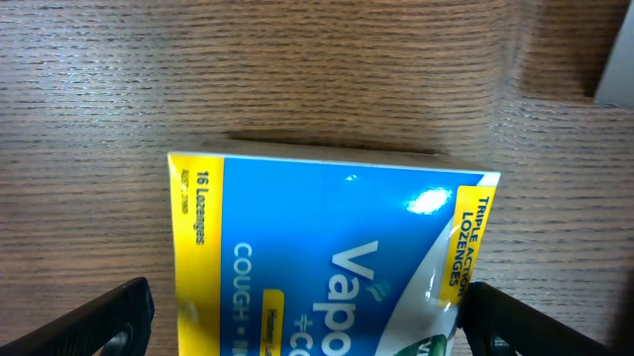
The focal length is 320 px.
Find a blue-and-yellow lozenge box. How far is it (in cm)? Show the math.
Position in the image: (329, 233)
Edge pixels: (174, 248), (478, 248)
Size in pixels = 478 - 174 = 304 px
Actual size ≈ 7.7 cm
Distance = focal length × actual size / size in pixels = 320 × 7.7 / 304 = 8.1 cm
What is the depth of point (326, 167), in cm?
7.5
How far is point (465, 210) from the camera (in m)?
0.079
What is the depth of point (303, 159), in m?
0.075
